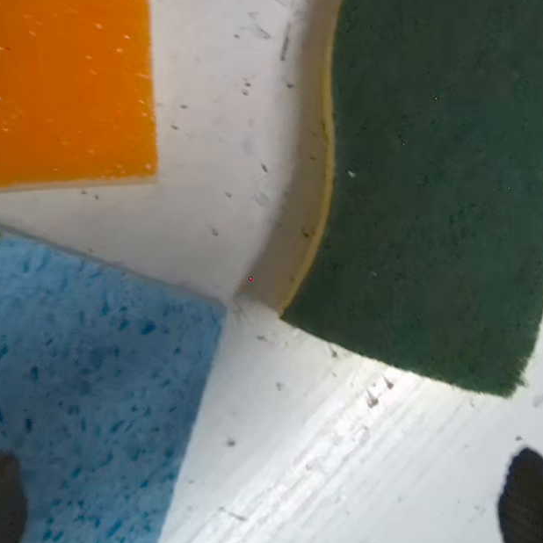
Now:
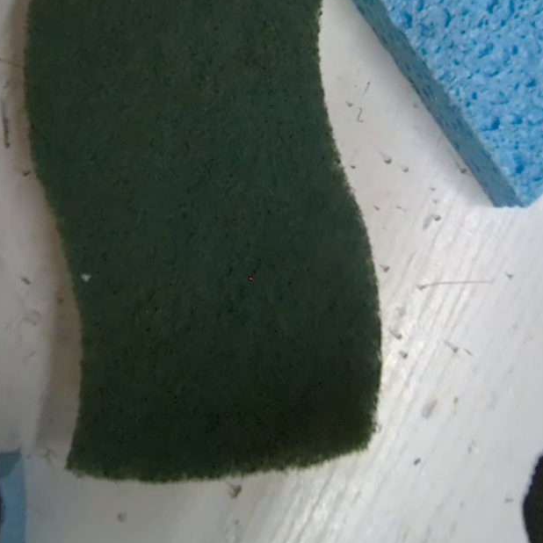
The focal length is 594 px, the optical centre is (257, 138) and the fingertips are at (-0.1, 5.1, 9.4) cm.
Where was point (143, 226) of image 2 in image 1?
[406, 152]
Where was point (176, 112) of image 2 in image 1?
[453, 79]
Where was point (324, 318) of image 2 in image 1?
[514, 280]
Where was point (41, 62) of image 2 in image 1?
[361, 4]
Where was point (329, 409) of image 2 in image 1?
[497, 353]
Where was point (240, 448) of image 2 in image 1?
[425, 353]
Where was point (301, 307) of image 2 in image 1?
[502, 264]
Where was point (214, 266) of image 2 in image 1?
[450, 204]
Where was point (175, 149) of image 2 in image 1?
[446, 106]
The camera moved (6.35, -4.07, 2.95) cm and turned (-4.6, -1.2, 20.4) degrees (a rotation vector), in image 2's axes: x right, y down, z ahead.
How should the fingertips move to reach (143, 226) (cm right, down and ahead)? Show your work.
In image 1: (406, 152)
Lens distortion: small
Corrected for the turn = (406, 152) rotated by (4.6, 1.2, -20.4) degrees = (407, 50)
Shift in x = 407 - 143 = 264 px
Pixels from centre = 407 - 257 = 150 px
Depth = (focal length × move right - pixels from centre × move ahead) / shift = (594 × 6.35 - 150 × 2.95) / 264 = (3771.9 - 442.5) / 264 = 3329.4 / 264 = 12.6 cm
Right of the camera ≈ -2.4 cm
Down from the camera ≈ 1.7 cm
Offset = (right, down, depth) - fingertips = (-2.4, 1.7, 12.6) - (-0.1, 5.1, 9.4) = (-2.3, -3.4, 3.2) cm
Is that point where the fingertips would close? no
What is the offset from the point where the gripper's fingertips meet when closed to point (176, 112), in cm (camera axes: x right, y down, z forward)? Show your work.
In image 1: (453, 79)
Lens distortion: small
Corrected for the turn = (453, 79) rotated by (4.6, 1.2, -20.4) degrees = (428, -38)
Shift in x = 428 - 176 = 252 px
Pixels from centre = 428 - 257 = 171 px
Depth = (focal length × move right - pixels from centre × move ahead) / shift = (594 × 6.35 - 171 × 2.95) / 252 = (3771.9 - 504.45) / 252 = 3267.45 / 252 = 13.0 cm
Right of the camera = (x - centre x) × depth / focal length = (176 - 257) × 13.0 / 594 = -1.8 cm
Down from the camera = (y - centre y) × depth / focal length = (112 - 138) × 13.0 / 594 = -0.6 cm
Offset = (right, down, depth) - fingertips = (-1.8, -0.6, 13.0) - (-0.1, 5.1, 9.4) = (-1.7, -5.7, 3.6) cm
Is that point where the fingertips would close? no
